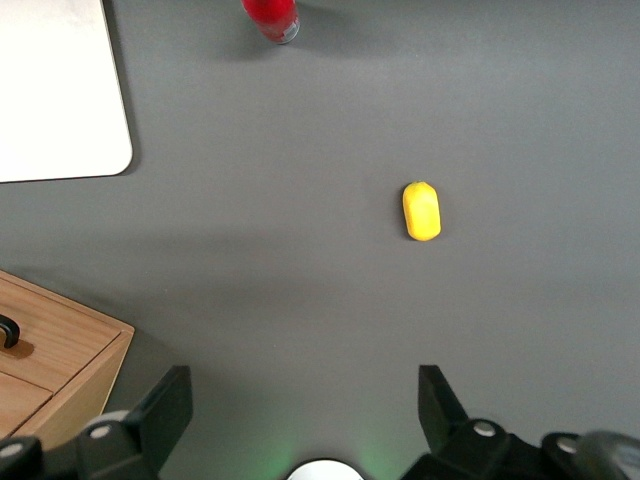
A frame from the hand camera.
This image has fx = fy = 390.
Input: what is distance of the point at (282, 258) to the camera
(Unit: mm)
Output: About 571 mm.
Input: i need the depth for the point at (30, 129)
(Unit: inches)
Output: Depth: 20.2 in.
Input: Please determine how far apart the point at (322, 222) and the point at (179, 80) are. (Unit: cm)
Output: Around 26.7 cm.
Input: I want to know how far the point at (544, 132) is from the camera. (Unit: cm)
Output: About 51.9 cm.
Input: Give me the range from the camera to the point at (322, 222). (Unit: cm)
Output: Estimated at 55.5 cm.
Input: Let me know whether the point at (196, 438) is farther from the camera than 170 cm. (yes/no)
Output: no
